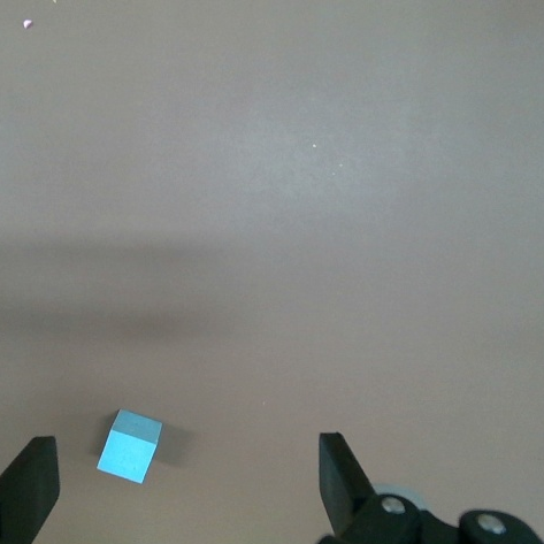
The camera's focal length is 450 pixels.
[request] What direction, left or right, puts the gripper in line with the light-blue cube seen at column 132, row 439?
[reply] Left.
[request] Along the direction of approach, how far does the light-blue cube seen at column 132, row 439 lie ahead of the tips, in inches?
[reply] That'd be 14.8 in.
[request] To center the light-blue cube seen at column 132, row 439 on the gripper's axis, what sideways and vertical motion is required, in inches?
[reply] You'd move 3.7 in left and 7.4 in down.
